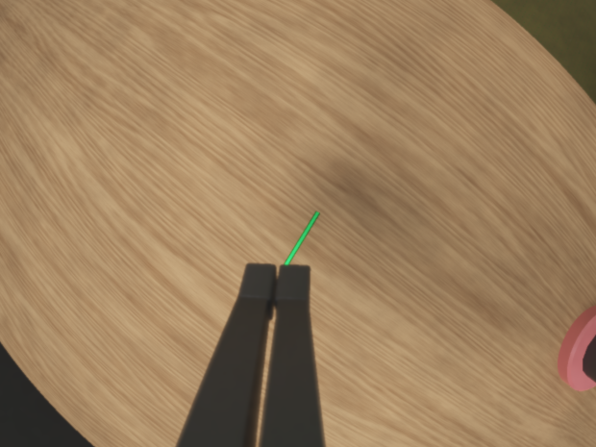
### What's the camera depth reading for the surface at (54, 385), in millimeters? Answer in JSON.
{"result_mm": 277}

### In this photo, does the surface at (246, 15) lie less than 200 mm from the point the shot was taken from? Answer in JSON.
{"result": false}

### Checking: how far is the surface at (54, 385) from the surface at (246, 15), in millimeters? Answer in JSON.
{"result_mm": 444}

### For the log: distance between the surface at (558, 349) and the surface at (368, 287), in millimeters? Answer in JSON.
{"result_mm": 211}

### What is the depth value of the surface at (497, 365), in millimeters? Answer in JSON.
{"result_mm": 233}

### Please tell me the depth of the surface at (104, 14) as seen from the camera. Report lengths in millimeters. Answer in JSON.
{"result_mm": 249}

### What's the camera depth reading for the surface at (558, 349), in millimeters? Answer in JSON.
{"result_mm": 227}

